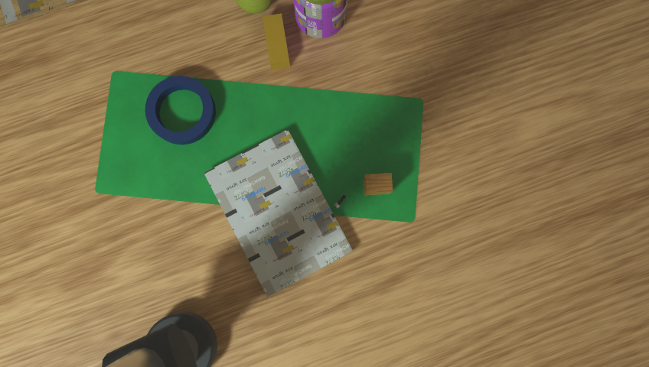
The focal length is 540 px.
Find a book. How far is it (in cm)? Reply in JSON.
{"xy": [278, 212], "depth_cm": 85.6}
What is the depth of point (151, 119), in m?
0.866
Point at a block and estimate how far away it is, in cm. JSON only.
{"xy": [276, 41], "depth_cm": 87.9}
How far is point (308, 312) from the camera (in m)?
0.854
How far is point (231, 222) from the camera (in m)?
0.854
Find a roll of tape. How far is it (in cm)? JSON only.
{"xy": [167, 90], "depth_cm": 87.8}
